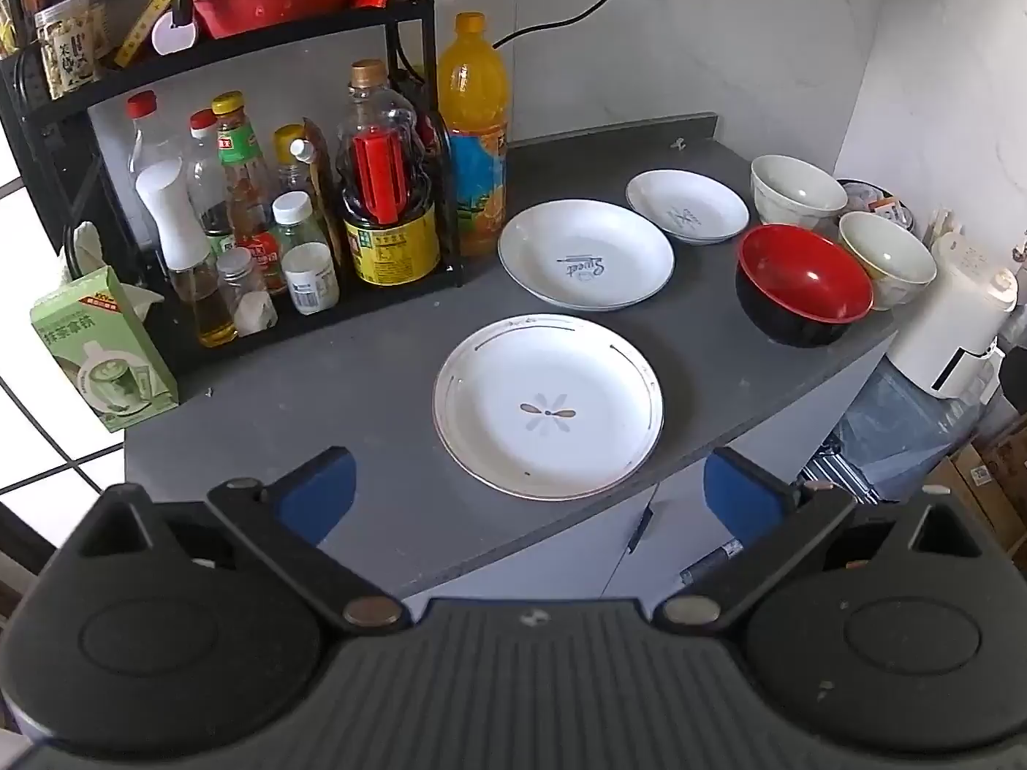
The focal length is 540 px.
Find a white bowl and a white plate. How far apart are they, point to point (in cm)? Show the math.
White bowl: pixel (791, 179), depth ≈ 75.6 cm
White plate: pixel (547, 407), depth ≈ 48.8 cm
Gap across the image ≈ 48.8 cm
Depth gap = 75.6 - 48.8 = 26.8 cm
Total distance = sqrt(gap across the image^2 + depth gap^2) = sqrt(48.8^2 + 26.8^2) = 55.7 cm
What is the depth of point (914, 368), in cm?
82.6
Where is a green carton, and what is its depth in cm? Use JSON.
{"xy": [89, 327], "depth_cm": 36.0}
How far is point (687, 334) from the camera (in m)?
0.574
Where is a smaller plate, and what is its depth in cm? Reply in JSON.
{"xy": [690, 205], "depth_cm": 74.8}
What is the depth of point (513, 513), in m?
0.423
